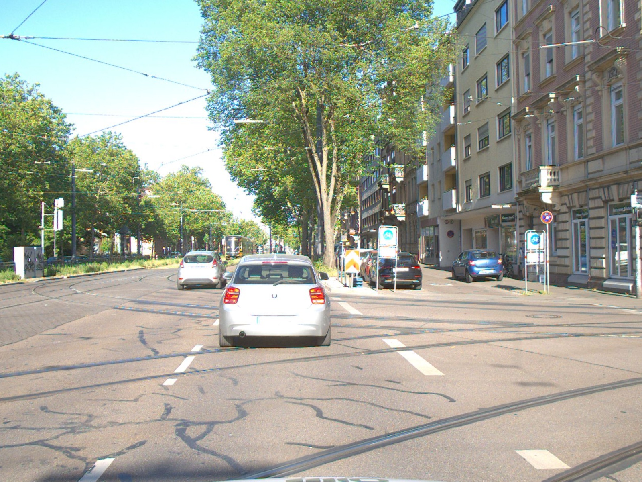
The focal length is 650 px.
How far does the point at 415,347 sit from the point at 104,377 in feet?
15.2

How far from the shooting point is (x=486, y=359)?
8.89m

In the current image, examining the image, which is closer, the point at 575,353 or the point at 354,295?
the point at 575,353

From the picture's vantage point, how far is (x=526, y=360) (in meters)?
8.80

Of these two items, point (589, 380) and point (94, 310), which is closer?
point (589, 380)

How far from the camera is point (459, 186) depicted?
44.4 meters

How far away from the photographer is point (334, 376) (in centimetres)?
785

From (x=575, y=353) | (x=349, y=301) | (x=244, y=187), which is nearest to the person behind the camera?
(x=575, y=353)

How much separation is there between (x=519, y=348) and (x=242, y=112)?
2889cm

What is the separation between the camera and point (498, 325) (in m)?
13.0

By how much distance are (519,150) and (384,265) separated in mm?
11626

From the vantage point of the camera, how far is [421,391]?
22.9 feet

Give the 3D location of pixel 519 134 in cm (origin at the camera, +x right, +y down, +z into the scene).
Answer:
(987, -503, 3242)

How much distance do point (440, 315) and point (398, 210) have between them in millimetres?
50596

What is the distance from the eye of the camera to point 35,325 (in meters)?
12.9

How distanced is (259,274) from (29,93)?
180 feet

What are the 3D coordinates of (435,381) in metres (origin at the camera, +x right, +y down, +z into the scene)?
(1.32, 1.55, 7.52)

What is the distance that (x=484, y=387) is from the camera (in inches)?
285

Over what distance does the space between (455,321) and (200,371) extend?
23.1ft

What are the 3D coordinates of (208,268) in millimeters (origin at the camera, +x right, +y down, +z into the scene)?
(-4319, 1014, 24674)

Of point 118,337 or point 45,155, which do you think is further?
point 45,155

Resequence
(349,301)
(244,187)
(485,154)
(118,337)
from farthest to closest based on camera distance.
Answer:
(244,187) > (485,154) > (349,301) > (118,337)

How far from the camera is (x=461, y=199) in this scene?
44.4 m
